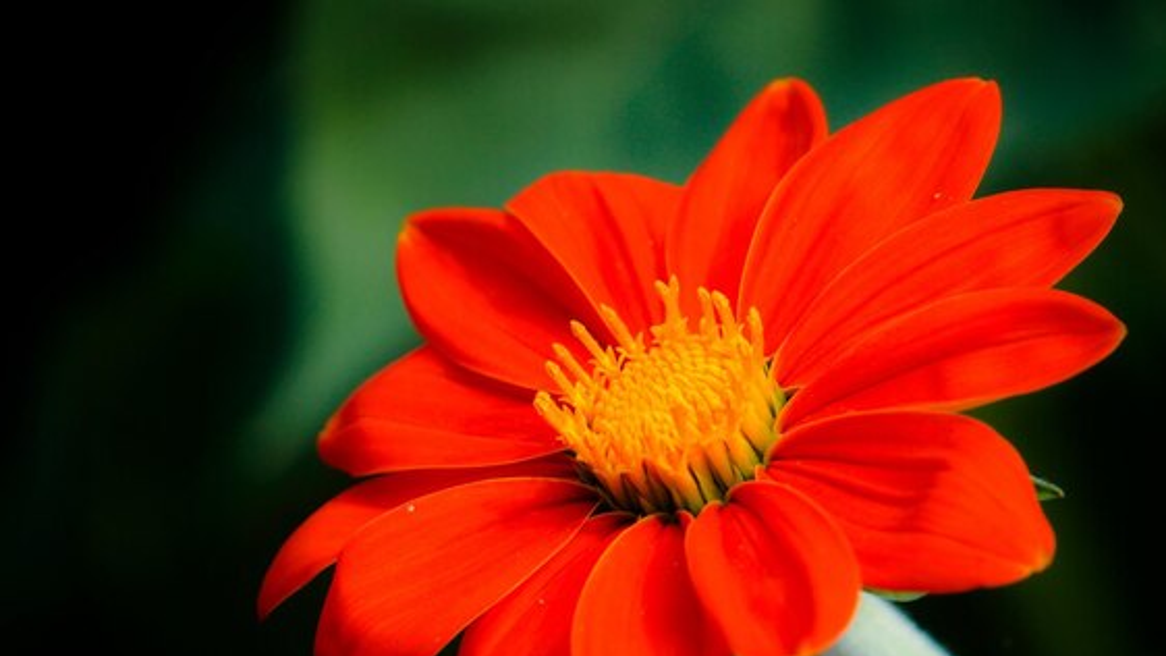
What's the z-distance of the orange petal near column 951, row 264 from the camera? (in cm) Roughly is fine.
17 centimeters
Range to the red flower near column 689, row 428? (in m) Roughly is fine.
0.17 meters
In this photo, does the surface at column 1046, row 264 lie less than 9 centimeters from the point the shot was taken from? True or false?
false
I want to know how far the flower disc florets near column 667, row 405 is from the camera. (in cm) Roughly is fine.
18 centimeters
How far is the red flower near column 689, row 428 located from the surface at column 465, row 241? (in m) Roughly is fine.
0.03 meters
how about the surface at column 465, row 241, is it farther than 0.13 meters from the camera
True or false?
true
